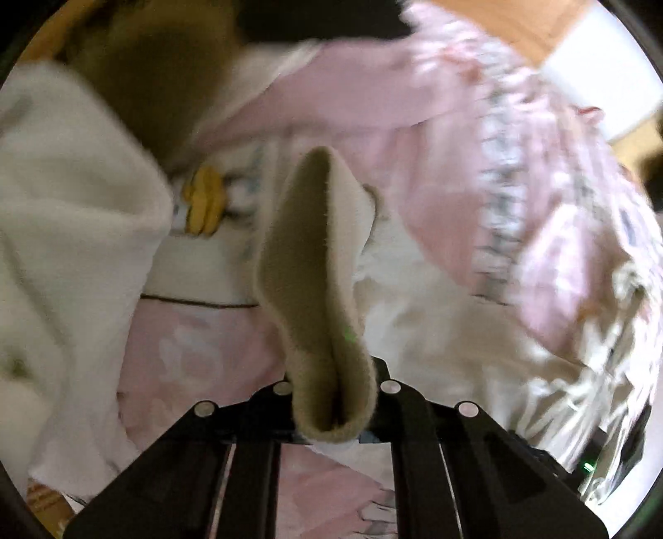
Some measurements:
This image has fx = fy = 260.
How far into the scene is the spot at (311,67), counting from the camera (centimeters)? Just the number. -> 21.9
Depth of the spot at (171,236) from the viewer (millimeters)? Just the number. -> 183
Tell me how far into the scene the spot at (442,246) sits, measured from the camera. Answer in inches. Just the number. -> 10.1
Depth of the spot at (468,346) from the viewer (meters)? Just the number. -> 0.238
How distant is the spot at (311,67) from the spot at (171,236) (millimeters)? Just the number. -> 236
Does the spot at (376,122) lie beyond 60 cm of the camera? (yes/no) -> no
